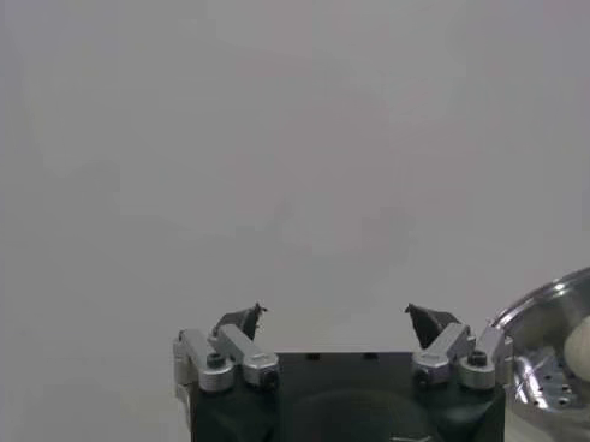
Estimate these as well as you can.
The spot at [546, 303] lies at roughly 43.1 cm from the camera.
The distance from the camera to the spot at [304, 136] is 55.9 cm.
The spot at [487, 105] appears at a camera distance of 56.6 cm.
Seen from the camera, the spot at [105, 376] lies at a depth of 55.3 cm.
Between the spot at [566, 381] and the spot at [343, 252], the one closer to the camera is the spot at [566, 381].
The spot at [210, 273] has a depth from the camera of 55.6 cm.
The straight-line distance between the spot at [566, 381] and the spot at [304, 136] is 42.6 cm.
